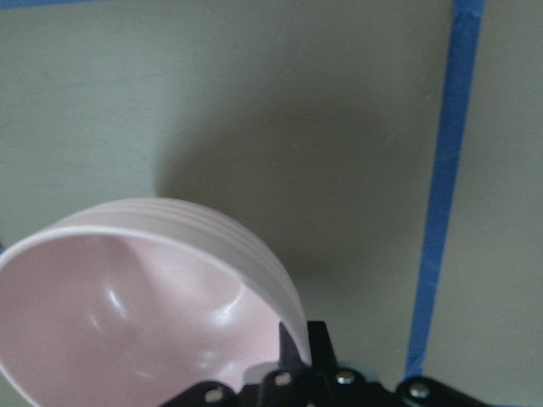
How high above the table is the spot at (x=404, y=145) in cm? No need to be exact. 0
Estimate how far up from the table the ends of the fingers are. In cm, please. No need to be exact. 5
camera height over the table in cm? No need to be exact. 16
